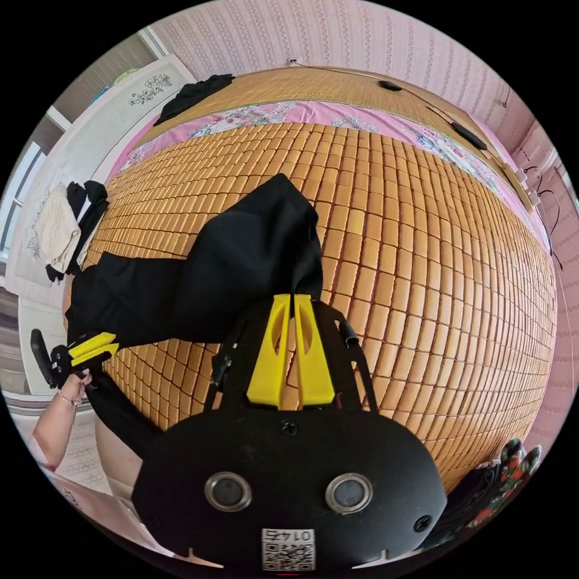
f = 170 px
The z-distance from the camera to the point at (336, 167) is 20.4 cm.
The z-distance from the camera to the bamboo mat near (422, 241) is 16.9 cm.
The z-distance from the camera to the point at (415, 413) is 13.6 cm.
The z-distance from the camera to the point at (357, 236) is 18.2 cm.
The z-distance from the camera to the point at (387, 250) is 17.4 cm.
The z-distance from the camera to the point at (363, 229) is 18.2 cm.
